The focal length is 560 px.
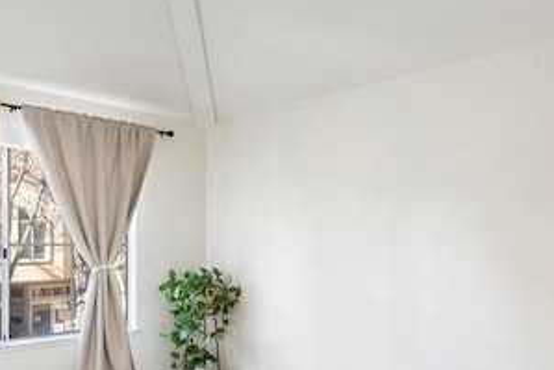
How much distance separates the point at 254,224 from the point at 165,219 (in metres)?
0.84

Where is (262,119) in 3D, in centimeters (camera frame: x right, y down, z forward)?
(-14, -56, 498)

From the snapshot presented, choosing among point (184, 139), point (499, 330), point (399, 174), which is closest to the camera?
point (499, 330)

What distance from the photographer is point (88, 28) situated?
3.74 metres

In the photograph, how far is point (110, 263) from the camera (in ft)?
14.7

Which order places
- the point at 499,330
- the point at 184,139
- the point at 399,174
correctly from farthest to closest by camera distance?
the point at 184,139, the point at 399,174, the point at 499,330

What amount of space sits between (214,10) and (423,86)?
4.83 feet

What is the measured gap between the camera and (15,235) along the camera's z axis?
4.21 meters

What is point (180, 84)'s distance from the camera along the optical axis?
466cm

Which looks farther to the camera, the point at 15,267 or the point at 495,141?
the point at 15,267

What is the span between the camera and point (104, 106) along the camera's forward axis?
4.76 meters

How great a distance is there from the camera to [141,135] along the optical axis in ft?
15.8

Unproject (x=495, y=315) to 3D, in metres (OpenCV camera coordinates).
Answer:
(1.32, 0.80, 3.37)

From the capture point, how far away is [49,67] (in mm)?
4042

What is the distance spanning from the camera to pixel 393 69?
3.91 m

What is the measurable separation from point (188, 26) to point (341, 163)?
149 centimetres

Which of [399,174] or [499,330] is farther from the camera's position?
[399,174]

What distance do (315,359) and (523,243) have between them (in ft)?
6.12

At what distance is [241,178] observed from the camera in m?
5.11

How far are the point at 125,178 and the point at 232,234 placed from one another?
1125 millimetres

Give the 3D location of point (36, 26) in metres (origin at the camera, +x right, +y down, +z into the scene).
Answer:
(-1.55, -1.00, 3.61)

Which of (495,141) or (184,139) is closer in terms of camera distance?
(495,141)

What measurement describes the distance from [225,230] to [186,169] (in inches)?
27.1
